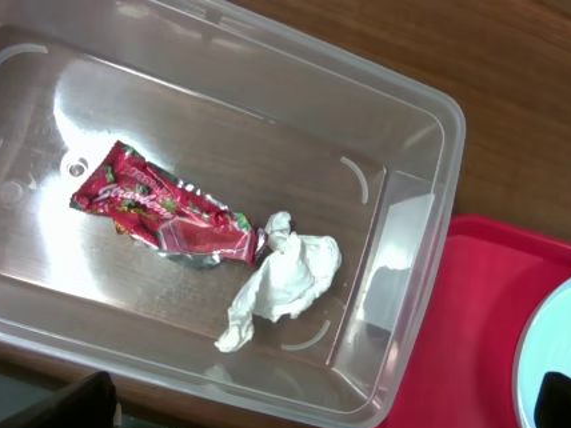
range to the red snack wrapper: 274 mm
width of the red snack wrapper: 46 mm
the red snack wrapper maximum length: 113 mm
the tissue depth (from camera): 272 mm
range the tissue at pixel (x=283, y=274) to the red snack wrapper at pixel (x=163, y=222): 83 mm
